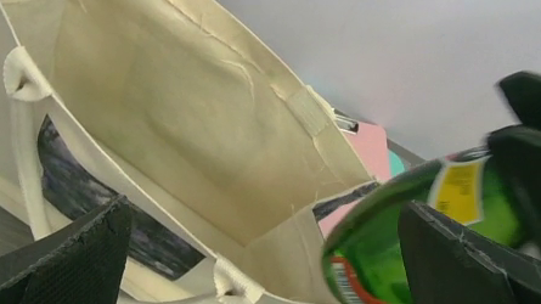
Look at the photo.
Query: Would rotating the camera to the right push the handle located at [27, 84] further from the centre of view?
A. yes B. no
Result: A.
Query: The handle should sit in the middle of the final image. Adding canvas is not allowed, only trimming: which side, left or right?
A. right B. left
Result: A.
